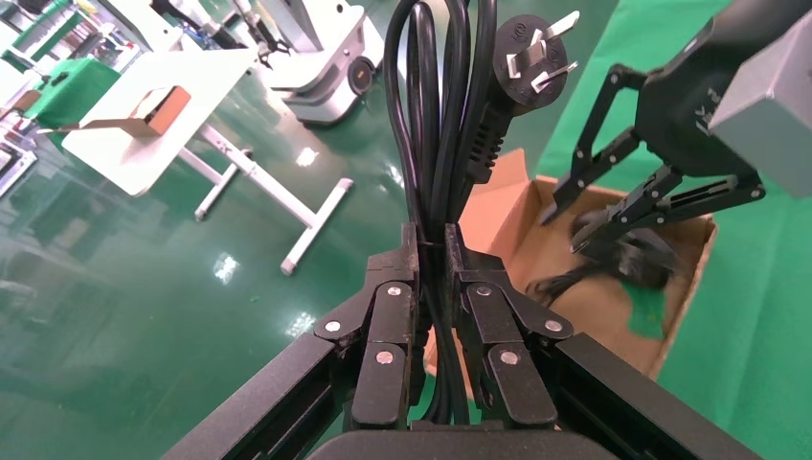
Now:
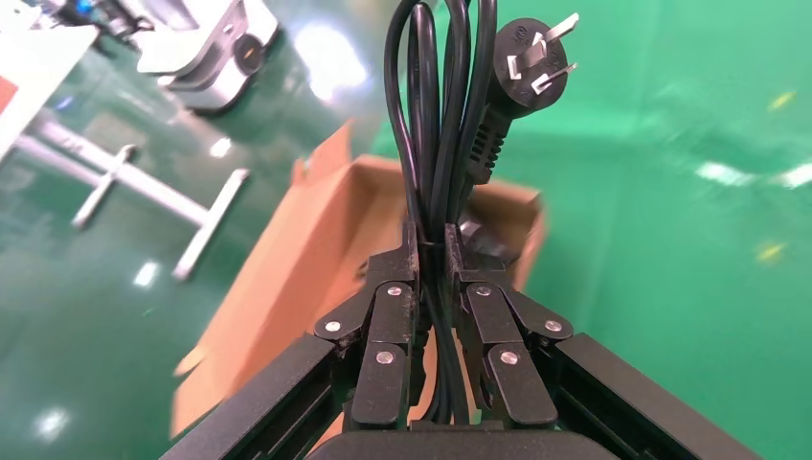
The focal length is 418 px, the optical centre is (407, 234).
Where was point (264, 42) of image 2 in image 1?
[375, 65]
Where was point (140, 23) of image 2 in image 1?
[278, 46]
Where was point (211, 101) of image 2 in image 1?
[324, 115]
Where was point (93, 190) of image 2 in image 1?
[215, 185]
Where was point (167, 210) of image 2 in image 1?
[275, 209]
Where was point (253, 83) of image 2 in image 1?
[361, 101]
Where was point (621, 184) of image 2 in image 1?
[787, 218]
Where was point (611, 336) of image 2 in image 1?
[777, 346]
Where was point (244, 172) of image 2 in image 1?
[349, 181]
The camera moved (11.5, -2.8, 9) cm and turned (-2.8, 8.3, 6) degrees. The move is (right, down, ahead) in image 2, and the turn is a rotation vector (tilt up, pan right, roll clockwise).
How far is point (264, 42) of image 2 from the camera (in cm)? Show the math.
Same point in image 1: (375, 65)
Lens distortion: small
Without the rotation = (375, 65) rotated by (2.8, -8.3, -6) degrees = (292, 44)
Shift in x = 292 − 264 = 28 px
Pixels from centre = 292 − 407 = -115 px
Depth = (focal length × move right − pixels from centre × move ahead) / shift = (418 × 11.5 − (-115) × 9) / 28 = (4807 − (-1035)) / 28 = 5842 / 28 = 208.6 cm
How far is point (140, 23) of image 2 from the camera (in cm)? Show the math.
Same point in image 1: (278, 46)
Lens distortion: small
Without the rotation = (278, 46) rotated by (2.8, -8.3, -6) degrees = (182, 27)
Shift in x = 182 − 140 = 42 px
Pixels from centre = 182 − 407 = -225 px
Depth = (focal length × move right − pixels from centre × move ahead) / shift = (418 × 11.5 − (-225) × 9) / 42 = (4807 − (-2025)) / 42 = 6832 / 42 = 162.7 cm
